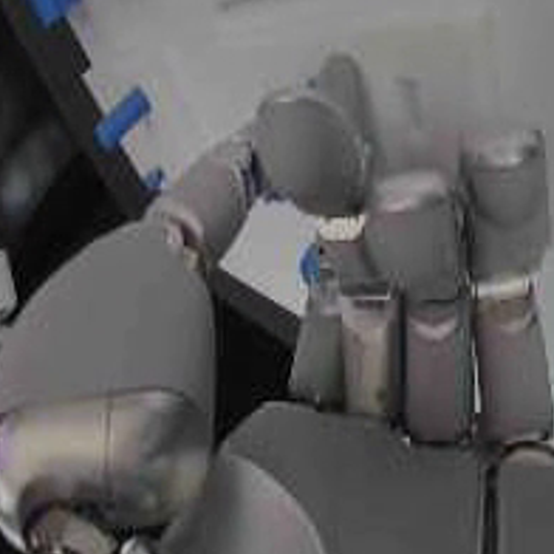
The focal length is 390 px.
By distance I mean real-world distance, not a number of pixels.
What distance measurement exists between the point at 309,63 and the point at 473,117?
0.197 feet

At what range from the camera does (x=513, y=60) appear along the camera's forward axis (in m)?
0.085

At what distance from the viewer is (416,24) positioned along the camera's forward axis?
0.307 feet

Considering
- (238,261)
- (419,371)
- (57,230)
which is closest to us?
(419,371)

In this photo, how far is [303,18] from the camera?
0.119 meters

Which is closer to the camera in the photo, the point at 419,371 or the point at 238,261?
the point at 419,371

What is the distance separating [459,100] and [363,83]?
0.033 m

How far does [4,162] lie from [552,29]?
1189mm

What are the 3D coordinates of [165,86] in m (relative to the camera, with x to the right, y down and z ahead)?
(-0.064, -0.085, 0.202)

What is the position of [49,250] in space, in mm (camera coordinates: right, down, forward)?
(-779, -48, 1196)

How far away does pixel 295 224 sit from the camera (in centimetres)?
23.3

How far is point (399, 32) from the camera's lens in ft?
0.325

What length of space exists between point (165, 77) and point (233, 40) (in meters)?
0.067

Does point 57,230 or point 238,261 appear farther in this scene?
point 57,230

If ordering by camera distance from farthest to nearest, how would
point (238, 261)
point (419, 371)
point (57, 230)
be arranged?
point (57, 230), point (238, 261), point (419, 371)

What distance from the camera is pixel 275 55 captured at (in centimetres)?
13.8

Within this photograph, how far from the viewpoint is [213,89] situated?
185 mm

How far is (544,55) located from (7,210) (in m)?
1.272

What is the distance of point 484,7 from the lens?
3.15 inches

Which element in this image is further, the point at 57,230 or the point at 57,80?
the point at 57,230

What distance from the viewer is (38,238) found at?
114.0 centimetres

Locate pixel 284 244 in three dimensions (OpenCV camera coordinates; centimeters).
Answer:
(0.5, -1.8, 26.4)

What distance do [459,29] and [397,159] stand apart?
4.9 cm
